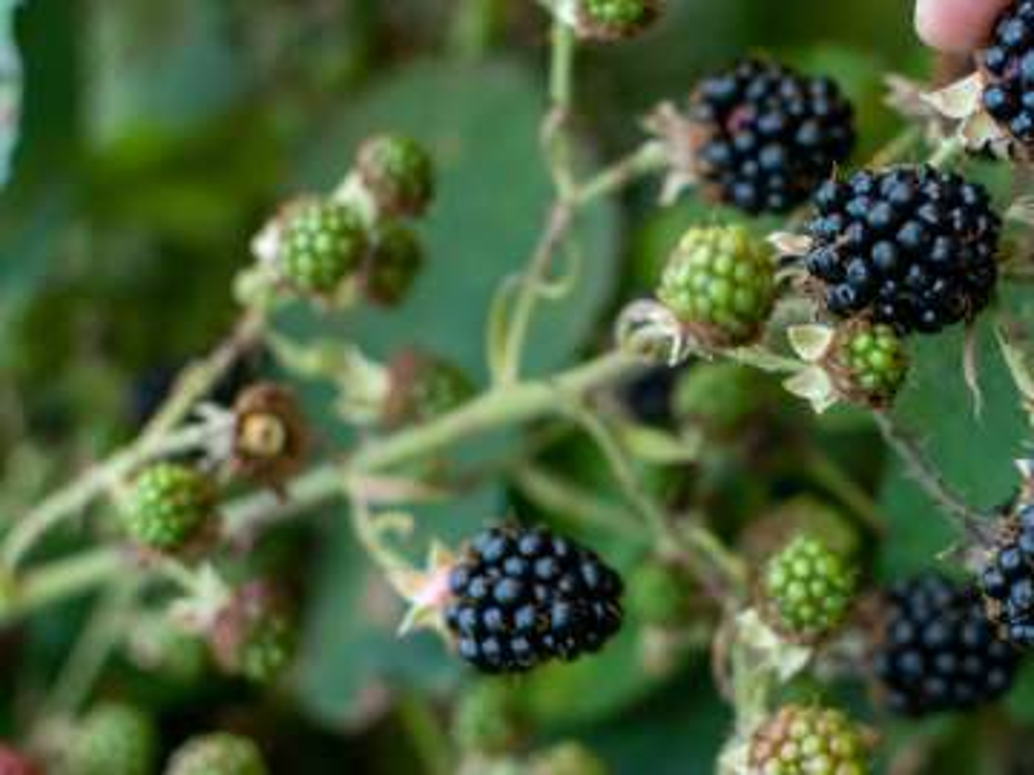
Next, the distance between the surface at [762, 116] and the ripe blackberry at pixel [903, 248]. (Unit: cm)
~4.7 centimeters
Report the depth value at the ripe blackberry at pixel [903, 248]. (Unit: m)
~0.336 meters
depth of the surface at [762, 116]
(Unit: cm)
~37.6 centimeters
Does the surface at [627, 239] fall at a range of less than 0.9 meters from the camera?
yep
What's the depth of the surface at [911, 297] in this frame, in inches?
~13.3 inches
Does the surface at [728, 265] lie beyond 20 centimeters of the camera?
yep
